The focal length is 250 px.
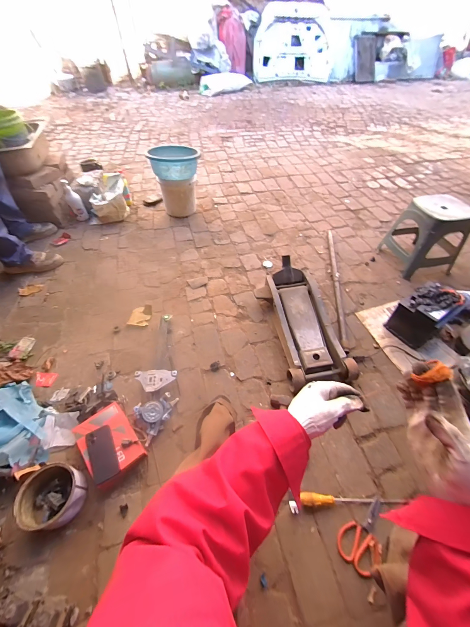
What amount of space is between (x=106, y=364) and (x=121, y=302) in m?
0.352

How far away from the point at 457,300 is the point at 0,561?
1705 mm

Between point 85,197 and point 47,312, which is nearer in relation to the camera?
point 47,312

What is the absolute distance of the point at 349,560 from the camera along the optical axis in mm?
689

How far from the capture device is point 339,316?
1.195 metres

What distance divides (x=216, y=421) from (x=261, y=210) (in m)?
1.541

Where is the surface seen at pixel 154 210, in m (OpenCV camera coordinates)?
(-0.572, -0.728, 1.791)

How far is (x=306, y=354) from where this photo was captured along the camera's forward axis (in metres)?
1.024

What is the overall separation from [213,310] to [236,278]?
26.2 cm

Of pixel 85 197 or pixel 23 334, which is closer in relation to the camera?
pixel 23 334

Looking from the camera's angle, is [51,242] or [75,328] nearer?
[75,328]

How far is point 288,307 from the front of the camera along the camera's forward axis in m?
1.103

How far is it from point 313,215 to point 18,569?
6.616 feet

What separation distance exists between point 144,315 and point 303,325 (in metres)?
0.737

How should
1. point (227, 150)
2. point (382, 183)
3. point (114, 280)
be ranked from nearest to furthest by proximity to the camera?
point (114, 280) → point (382, 183) → point (227, 150)

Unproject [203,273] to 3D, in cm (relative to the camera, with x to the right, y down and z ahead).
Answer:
(-17.7, -22.0, 140.8)

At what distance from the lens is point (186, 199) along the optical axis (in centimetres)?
166.6

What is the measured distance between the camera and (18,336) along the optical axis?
114.0 cm

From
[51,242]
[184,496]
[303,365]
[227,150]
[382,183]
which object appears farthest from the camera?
[227,150]

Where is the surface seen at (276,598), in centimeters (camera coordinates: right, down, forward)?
(10.7, 72.5, 64.5)

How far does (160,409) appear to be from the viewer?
90.7cm

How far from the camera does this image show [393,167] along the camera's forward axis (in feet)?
6.610

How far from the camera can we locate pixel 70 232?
1.660 metres
